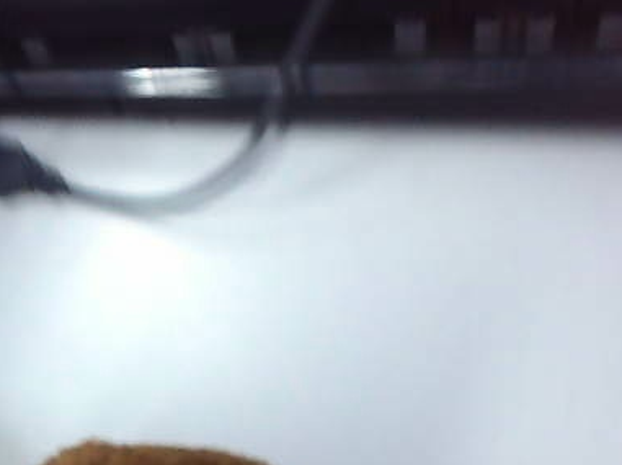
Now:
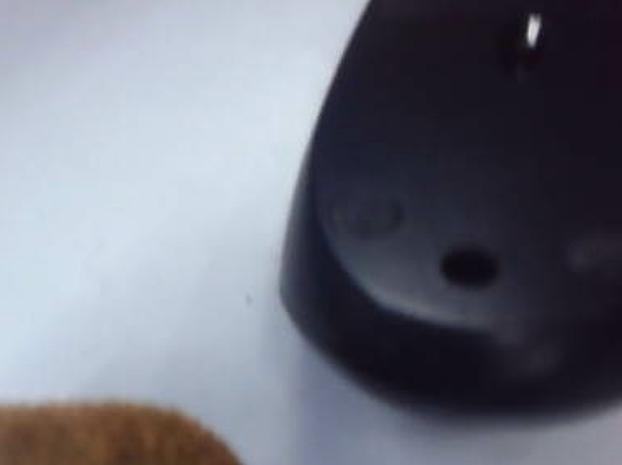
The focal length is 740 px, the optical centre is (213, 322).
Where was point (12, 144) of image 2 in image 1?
out of view
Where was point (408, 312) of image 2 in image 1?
out of view
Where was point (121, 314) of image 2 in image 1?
out of view
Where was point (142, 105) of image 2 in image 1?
out of view
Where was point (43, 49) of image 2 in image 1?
out of view
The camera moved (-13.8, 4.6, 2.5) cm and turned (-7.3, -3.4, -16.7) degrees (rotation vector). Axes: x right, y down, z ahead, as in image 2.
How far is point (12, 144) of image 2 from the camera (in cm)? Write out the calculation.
Match in image 1: out of view, so can't triangulate
Depth by eye ~ 16.3 cm
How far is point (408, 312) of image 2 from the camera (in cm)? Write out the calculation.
Match in image 1: out of view, so can't triangulate
Depth by eye ~ 8.5 cm
